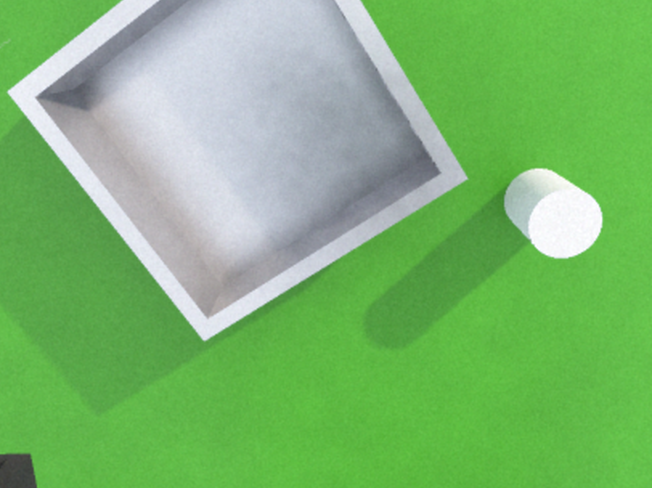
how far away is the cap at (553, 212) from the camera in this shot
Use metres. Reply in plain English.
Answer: Depth: 0.192 m.
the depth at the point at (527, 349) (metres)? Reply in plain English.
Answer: The point at (527, 349) sits about 0.240 m away.
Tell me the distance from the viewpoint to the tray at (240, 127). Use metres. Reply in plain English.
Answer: The tray at (240, 127) sits about 0.214 m away.
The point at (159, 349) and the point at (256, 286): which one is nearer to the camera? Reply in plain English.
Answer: That would be the point at (256, 286).
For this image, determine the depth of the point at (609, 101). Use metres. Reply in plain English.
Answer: It's 0.212 m away.
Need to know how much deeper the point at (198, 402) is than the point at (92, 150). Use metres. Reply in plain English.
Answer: The point at (198, 402) is farther by 0.052 m.
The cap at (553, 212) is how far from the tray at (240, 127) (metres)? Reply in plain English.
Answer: That's roughly 0.102 m.
